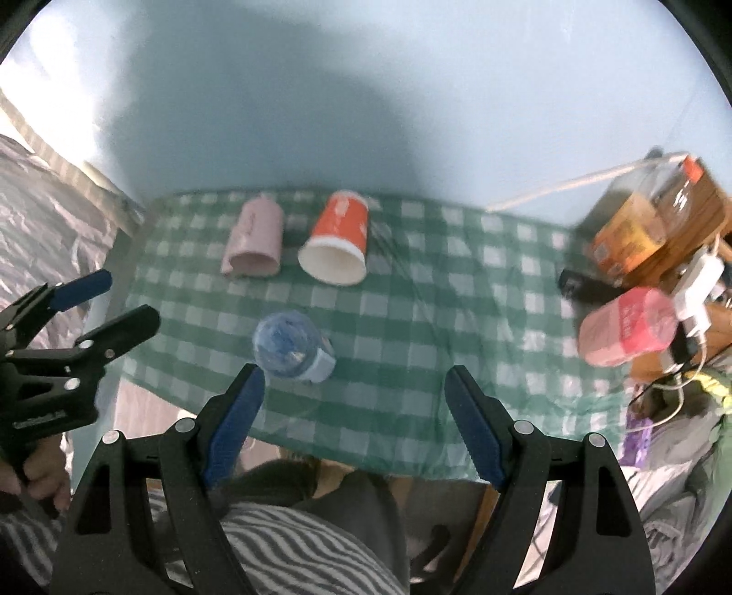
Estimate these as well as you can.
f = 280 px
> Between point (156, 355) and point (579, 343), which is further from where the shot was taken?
point (156, 355)
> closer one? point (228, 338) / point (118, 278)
point (228, 338)
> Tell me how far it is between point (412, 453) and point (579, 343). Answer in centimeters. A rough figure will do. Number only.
29
